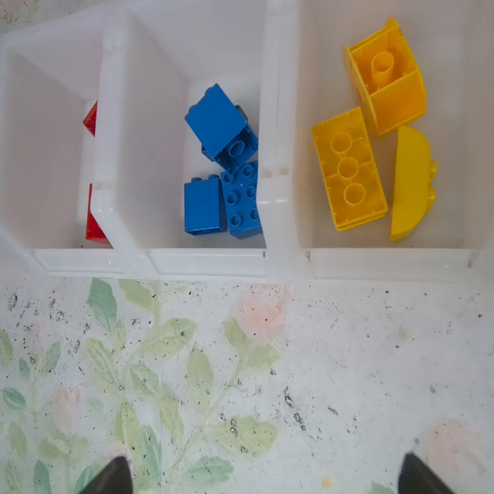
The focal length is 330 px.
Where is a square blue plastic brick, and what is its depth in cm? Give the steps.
Position in the image: (215, 118)
Edge pixels: (201, 143), (244, 113)
Size in pixels = √((244 - 201)² + (143 - 113)²) = 52 px
True size ≈ 3.4 cm
Distance from the camera = focal length × true size / size in pixels = 330 × 3.4 / 52 = 21.6 cm
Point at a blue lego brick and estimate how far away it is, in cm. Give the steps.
Position in the image: (205, 217)
Edge pixels: (199, 178), (207, 233)
Size in pixels = √((207 - 199)² + (233 - 178)²) = 56 px
True size ≈ 4.3 cm
Distance from the camera = focal length × true size / size in pixels = 330 × 4.3 / 56 = 25.3 cm
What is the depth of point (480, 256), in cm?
17.8
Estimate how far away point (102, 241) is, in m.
0.30
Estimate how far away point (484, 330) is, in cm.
21.7
